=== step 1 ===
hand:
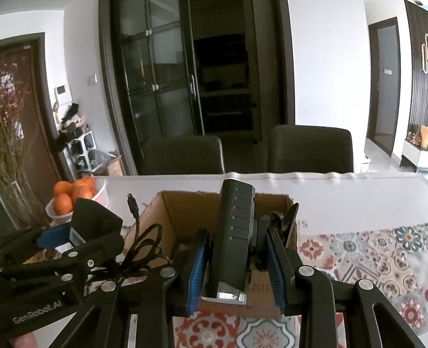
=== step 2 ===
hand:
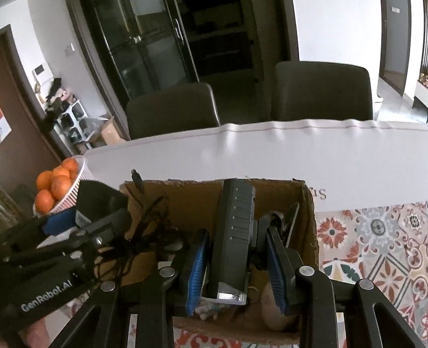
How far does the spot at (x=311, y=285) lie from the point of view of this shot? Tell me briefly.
Close to 61 millimeters.
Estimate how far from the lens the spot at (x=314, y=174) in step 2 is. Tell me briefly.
Estimated at 373 millimeters.
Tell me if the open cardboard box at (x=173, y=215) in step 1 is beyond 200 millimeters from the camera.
yep
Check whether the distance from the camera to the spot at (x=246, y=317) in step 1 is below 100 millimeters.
nope
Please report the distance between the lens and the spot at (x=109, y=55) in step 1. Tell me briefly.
1424 millimeters, roughly.
